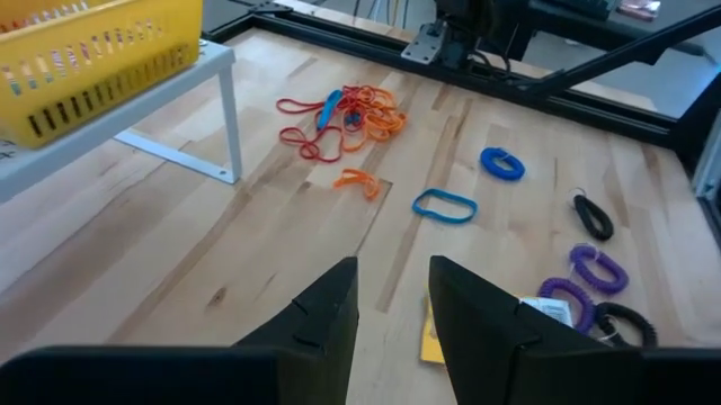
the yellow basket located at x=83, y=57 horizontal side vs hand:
left
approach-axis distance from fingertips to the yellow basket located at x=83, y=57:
10 cm
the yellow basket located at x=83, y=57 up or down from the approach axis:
up
